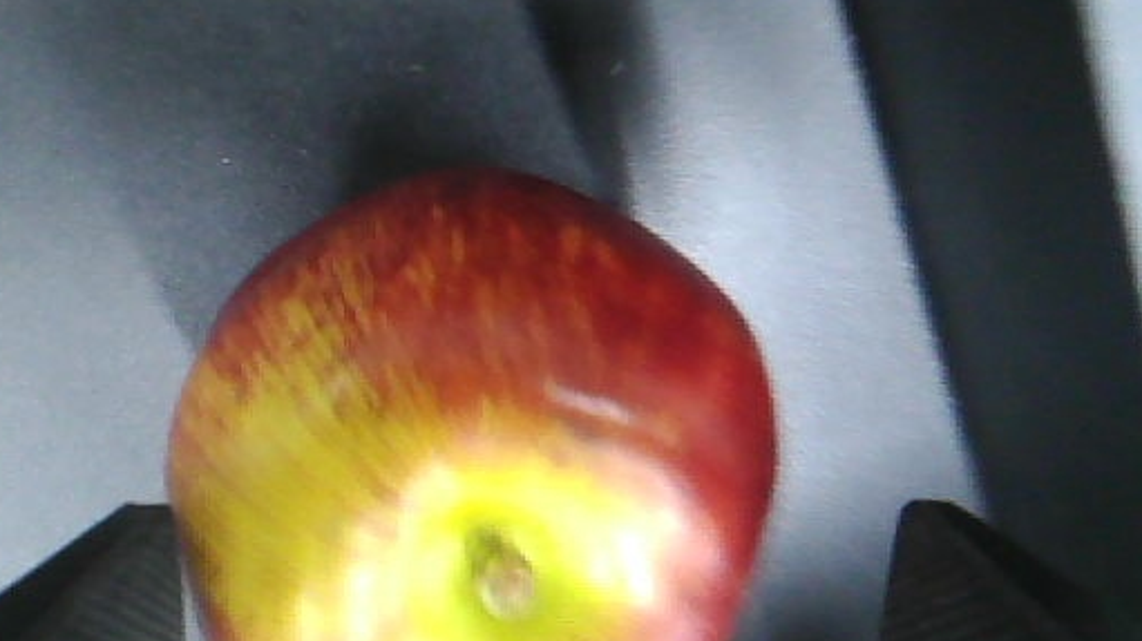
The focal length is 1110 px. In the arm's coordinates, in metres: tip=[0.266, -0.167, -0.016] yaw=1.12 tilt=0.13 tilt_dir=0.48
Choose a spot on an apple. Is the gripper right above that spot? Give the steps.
Apple: at (472, 470)
Going straight down, the gripper lands at: (529, 592)
Error right in the picture: about -0.006 m
Error up in the picture: about 0.018 m
Picture right, in the arm's axes = (cos(yaw), sin(yaw)) = (cos(1.12), sin(1.12)) = (0.436, 0.900)
Picture up, in the arm's axes = (-sin(yaw), cos(yaw)) = (-0.900, 0.436)
Move = error right * picture right + error up * picture up = -0.006 * (0.436, 0.900) + 0.018 * (-0.900, 0.436) = (-0.019, 0.002) m
New position = tip + move = (0.266, -0.167) + (-0.019, 0.002) = (0.247, -0.165) m
Distance to move = sqrt((-0.019)^2 + 0.002^2) = 0.019 m
Lined up (within 0.02 m)? 0.019 < 0.02, so yes
